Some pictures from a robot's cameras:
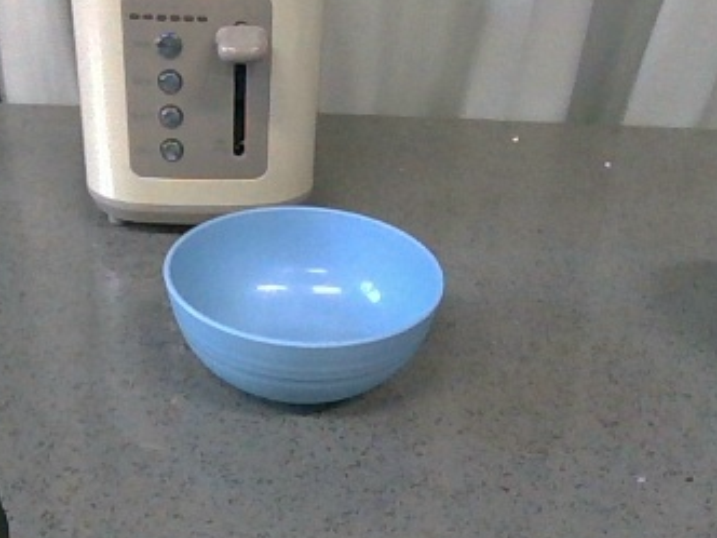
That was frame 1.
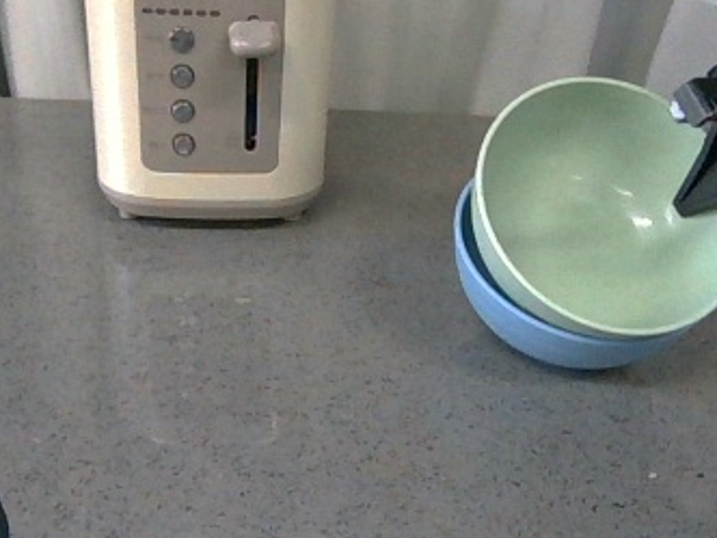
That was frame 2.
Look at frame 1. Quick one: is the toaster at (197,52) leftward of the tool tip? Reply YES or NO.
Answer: YES
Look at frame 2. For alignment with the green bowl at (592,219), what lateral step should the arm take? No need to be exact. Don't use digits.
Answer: One hundred sixty-eight millimetres to the right
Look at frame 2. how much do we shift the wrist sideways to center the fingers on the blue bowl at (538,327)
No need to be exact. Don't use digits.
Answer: One hundred twenty millimetres to the right
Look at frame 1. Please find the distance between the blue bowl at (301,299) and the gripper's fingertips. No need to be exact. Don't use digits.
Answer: Three hundred seventy-seven millimetres
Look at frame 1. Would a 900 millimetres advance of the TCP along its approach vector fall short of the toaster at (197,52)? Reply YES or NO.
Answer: NO
